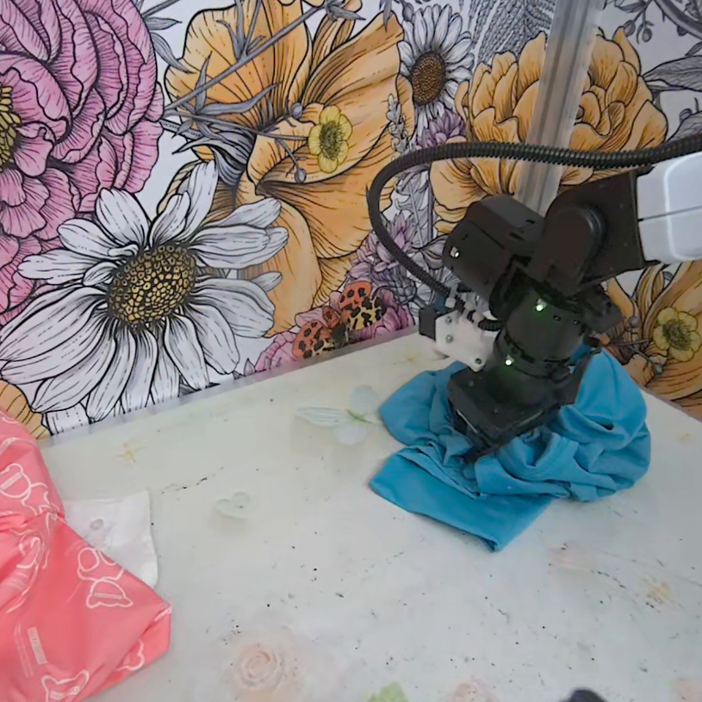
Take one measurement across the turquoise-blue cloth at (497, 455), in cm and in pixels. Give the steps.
Actual size: about 25.0 cm
Edges: (385, 464), (649, 443)
Size in pixels = sqrt((649 - 385)^2 + (464 - 443)^2) = 265 px
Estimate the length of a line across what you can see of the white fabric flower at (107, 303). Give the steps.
Actual size: about 31.0 cm
Edges: (0, 335), (273, 255)
Size in pixels = sqrt((273 - 0)^2 + (335 - 255)^2) = 284 px
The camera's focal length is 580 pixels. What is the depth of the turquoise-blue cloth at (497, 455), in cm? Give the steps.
Distance from the camera = focal length * actual size / size in pixels = 580 * 25.0 / 265 = 54.7 cm
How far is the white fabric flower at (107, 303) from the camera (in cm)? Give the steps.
Distance from the camera = focal length * actual size / size in pixels = 580 * 31.0 / 284 = 63.3 cm
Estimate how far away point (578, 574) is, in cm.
48.3
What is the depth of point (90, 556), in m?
0.45
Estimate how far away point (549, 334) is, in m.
0.43
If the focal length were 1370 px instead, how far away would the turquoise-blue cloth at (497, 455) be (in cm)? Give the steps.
Distance from the camera = focal length * actual size / size in pixels = 1370 * 25.0 / 265 = 129.2 cm
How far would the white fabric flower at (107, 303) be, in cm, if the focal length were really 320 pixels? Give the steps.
Distance from the camera = focal length * actual size / size in pixels = 320 * 31.0 / 284 = 34.9 cm
